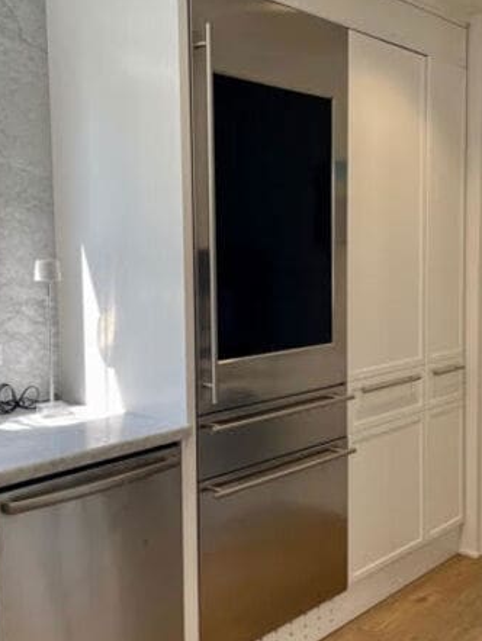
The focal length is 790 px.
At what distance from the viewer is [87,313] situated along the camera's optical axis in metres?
2.61

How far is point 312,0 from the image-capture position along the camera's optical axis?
266cm

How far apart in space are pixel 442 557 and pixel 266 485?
1.43 m

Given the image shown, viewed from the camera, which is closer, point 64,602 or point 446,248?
point 64,602

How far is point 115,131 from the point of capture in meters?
2.46

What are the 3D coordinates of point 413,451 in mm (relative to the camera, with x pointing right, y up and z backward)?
(722, -551, -3275)

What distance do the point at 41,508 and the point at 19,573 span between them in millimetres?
165

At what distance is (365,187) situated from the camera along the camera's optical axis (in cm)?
294

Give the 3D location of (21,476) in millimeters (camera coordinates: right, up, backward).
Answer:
(-533, -379, -1915)

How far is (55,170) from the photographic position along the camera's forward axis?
2.69 meters

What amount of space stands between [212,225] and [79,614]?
3.74ft

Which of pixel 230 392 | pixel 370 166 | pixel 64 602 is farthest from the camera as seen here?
pixel 370 166

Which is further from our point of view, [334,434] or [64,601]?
[334,434]

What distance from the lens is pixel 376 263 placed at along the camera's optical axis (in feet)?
9.91

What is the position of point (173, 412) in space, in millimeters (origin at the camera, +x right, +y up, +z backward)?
(-201, -276, -2349)

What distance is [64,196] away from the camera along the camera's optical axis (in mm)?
2660

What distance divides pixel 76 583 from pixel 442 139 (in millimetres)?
2332

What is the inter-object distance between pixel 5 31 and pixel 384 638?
251cm

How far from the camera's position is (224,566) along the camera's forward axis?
2459mm

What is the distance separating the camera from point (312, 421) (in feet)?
9.02

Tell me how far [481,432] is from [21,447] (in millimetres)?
2261

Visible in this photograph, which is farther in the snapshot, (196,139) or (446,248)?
(446,248)

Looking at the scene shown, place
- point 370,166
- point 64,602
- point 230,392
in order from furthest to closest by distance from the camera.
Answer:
point 370,166
point 230,392
point 64,602
